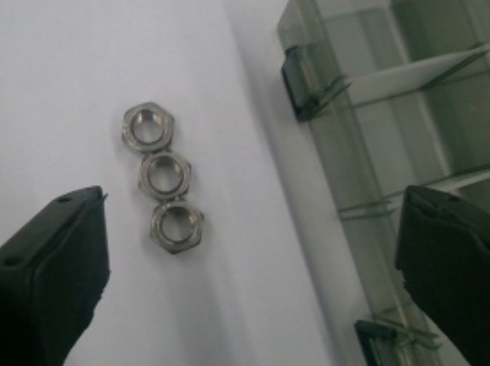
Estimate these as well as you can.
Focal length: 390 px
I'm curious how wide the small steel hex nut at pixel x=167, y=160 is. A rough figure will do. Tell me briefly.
Something like 2 cm.

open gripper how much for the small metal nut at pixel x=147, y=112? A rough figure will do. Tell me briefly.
Maybe 2 cm.

